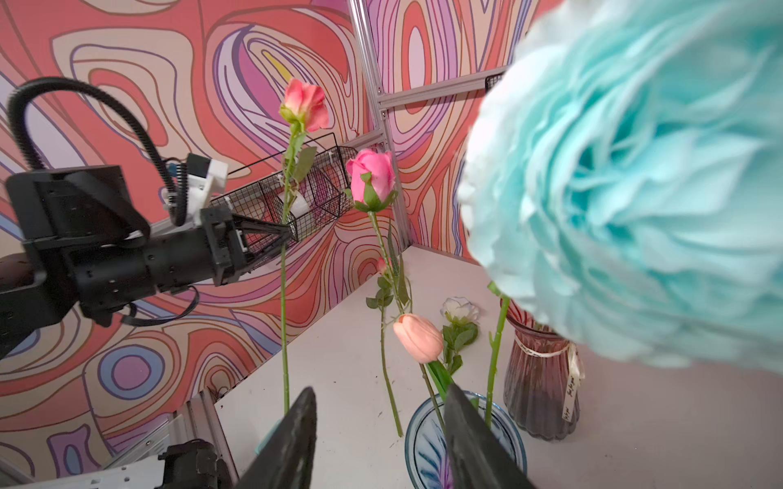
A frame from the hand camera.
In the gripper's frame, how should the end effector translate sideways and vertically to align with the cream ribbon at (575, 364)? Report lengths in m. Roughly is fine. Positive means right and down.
0.25, 0.19
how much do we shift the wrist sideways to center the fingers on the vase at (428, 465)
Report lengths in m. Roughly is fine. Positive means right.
0.05
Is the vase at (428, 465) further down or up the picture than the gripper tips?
down
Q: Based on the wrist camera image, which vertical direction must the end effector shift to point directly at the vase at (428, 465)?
down
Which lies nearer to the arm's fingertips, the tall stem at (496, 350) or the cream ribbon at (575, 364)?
tall stem
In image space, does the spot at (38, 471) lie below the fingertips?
yes
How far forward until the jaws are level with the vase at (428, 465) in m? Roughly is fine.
0.08
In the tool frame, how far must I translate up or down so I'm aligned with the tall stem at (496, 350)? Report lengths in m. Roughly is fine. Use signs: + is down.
0.09
